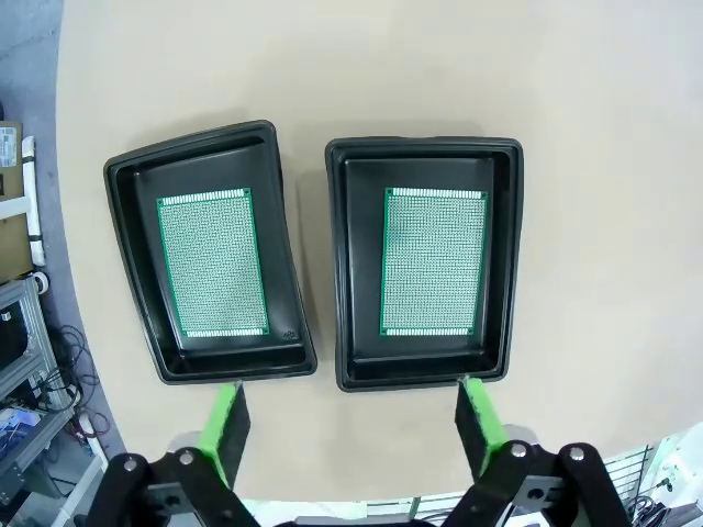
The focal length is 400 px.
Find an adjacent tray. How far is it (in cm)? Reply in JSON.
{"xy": [371, 170], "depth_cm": 28.5}
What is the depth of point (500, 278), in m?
0.29
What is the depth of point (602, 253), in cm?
30.6
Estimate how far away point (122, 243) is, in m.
0.26
